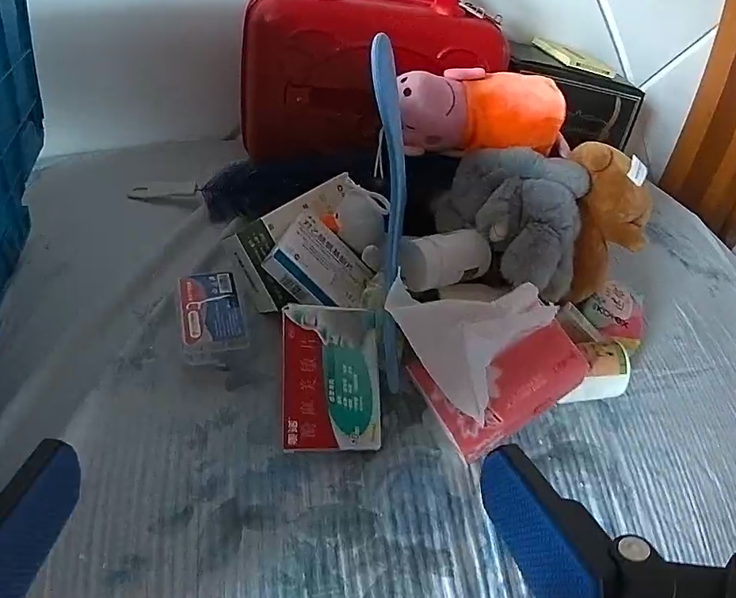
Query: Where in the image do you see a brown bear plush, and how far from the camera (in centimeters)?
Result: column 610, row 205, 41.7 centimetres
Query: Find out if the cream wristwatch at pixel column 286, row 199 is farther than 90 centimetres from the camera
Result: no cream wristwatch in view
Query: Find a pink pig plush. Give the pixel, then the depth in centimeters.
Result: column 475, row 106, 42.7 centimetres
